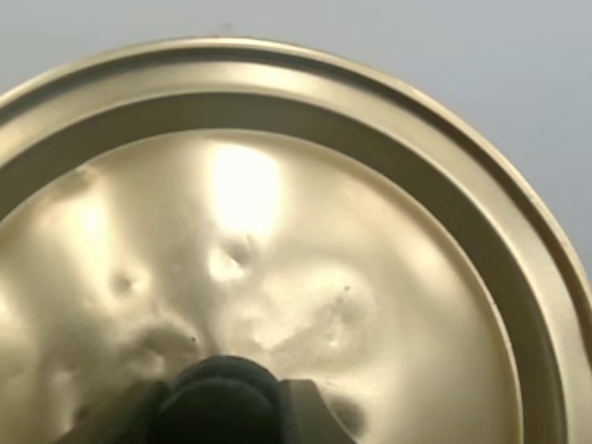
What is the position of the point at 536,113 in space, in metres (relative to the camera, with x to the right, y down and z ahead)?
(0.117, -0.053, 0.305)

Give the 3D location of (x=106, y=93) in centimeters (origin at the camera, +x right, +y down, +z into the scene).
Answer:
(-4.9, -3.3, 16.3)

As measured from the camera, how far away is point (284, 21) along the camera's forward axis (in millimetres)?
331

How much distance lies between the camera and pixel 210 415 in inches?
4.64

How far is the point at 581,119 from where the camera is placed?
0.989 feet

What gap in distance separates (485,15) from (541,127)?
67 mm

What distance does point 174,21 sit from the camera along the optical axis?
1.108 ft

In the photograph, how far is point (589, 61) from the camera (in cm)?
31.0

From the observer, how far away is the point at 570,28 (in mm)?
316

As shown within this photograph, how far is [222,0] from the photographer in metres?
0.338

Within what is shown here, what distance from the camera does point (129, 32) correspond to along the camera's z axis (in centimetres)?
33.5

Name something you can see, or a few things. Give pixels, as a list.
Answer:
- lid (249, 223)
